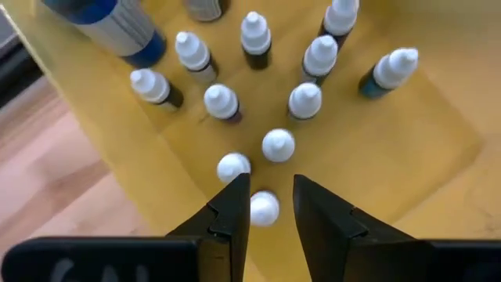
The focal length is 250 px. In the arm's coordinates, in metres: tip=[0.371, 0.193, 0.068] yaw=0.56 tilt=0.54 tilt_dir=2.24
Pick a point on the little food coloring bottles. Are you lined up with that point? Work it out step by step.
Little food coloring bottles: pixel (278, 146)
Where the gripper would land: (274, 188)
Offset right in the picture ~ 0.002 m
Offset up in the picture ~ 0.022 m
Picture right, in the arm's axes = (cos(yaw), sin(yaw)) = (cos(0.56), sin(0.56)) = (0.847, 0.531)
Picture up, in the arm's axes = (-sin(yaw), cos(yaw)) = (-0.531, 0.847)
Move = offset right * picture right + offset up * picture up = 0.002 * (0.847, 0.531) + 0.022 * (-0.531, 0.847) = (-0.010, 0.020) m
New position = tip + move = (0.371, 0.193) + (-0.010, 0.020) = (0.361, 0.213) m
Length of the move = sqrt((-0.010)**2 + 0.020**2) = 0.022 m
Lined up (within 0.02 m)? 0.022 >= 0.02, so no
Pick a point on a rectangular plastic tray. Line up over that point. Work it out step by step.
Rectangular plastic tray: pixel (408, 157)
Where the gripper would land: (274, 188)
Offset right in the picture ~ 0.087 m
Offset up in the picture ~ 0.020 m
Picture right, in the arm's axes = (cos(yaw), sin(yaw)) = (cos(0.56), sin(0.56)) = (0.847, 0.531)
Picture up, in the arm's axes = (-sin(yaw), cos(yaw)) = (-0.531, 0.847)
Move = offset right * picture right + offset up * picture up = 0.087 * (0.847, 0.531) + 0.020 * (-0.531, 0.847) = (0.063, 0.063) m
New position = tip + move = (0.371, 0.193) + (0.063, 0.063) = (0.434, 0.256) m
Length of the move = sqrt(0.063**2 + 0.063**2) = 0.089 m
Lined up to begin with (within 0.02 m)? 0.089 >= 0.02, so no
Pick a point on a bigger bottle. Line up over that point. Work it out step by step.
Bigger bottle: pixel (117, 27)
Where the gripper would land: (274, 188)
Offset right in the picture ~ -0.083 m
Offset up in the picture ~ 0.086 m
Picture right, in the arm's axes = (cos(yaw), sin(yaw)) = (cos(0.56), sin(0.56)) = (0.847, 0.531)
Picture up, in the arm's axes = (-sin(yaw), cos(yaw)) = (-0.531, 0.847)
Move = offset right * picture right + offset up * picture up = -0.083 * (0.847, 0.531) + 0.086 * (-0.531, 0.847) = (-0.116, 0.029) m
New position = tip + move = (0.371, 0.193) + (-0.116, 0.029) = (0.255, 0.222) m
Length of the move = sqrt((-0.116)**2 + 0.029**2) = 0.120 m
Lined up to begin with (within 0.02 m)? 0.120 >= 0.02, so no
